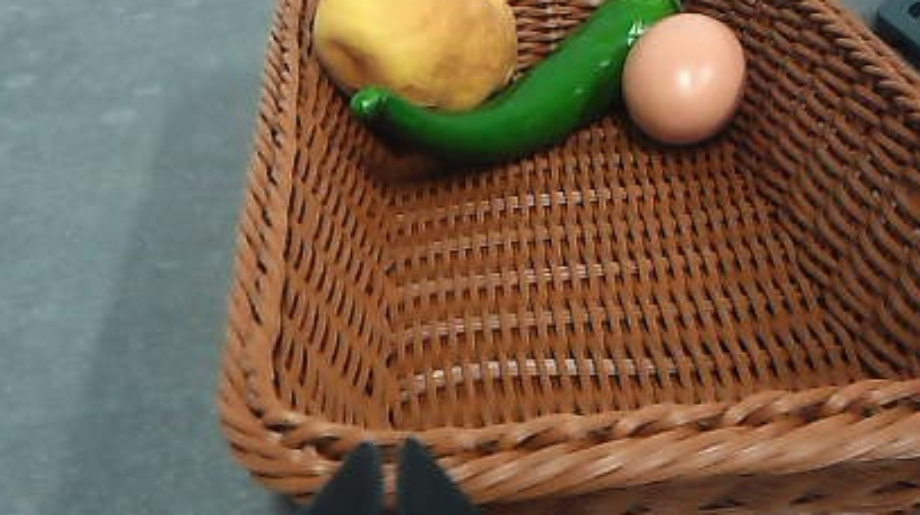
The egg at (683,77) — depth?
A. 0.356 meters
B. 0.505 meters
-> A
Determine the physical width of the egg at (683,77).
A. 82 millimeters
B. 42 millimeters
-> B
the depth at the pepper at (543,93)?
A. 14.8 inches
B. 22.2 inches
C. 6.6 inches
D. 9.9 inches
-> A
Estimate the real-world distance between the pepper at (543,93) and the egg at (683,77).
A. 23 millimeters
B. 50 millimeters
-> B
